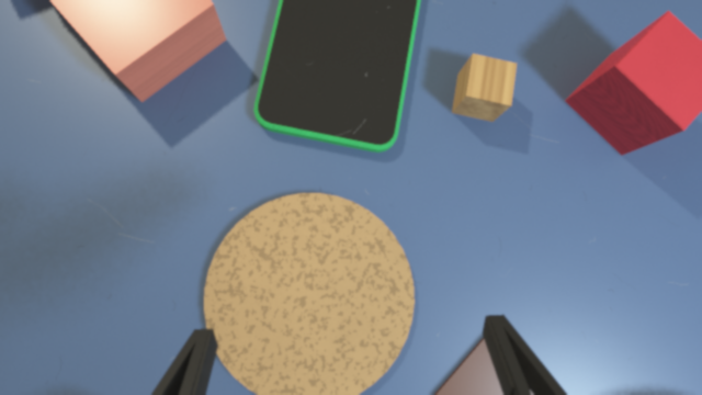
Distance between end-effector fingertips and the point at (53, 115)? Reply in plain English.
Estimated at 20.5 centimeters.
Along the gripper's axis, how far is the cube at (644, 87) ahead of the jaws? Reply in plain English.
Roughly 12.4 centimeters.
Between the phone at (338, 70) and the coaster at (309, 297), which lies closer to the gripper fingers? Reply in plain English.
It would be the coaster.
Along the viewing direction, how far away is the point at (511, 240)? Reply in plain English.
Estimated at 23.4 centimeters.
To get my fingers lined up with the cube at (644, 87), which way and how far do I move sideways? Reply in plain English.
My estimate is 14.2 centimeters right.
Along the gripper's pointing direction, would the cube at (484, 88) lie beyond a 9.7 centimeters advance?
yes
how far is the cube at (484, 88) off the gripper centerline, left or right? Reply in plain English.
Roughly 7.2 centimeters right for the cube at (484, 88).
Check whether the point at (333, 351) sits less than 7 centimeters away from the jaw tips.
no
